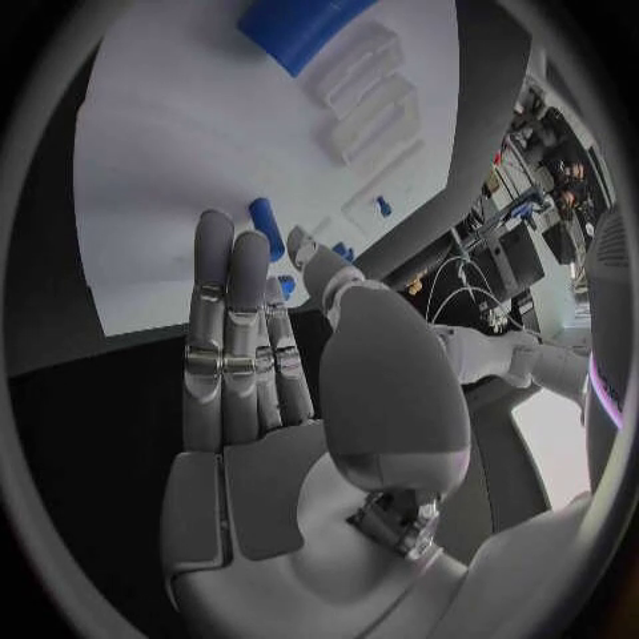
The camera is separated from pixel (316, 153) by 112 mm.
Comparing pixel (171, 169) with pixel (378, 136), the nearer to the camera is pixel (171, 169).
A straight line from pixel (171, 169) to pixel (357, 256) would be 322 mm long.
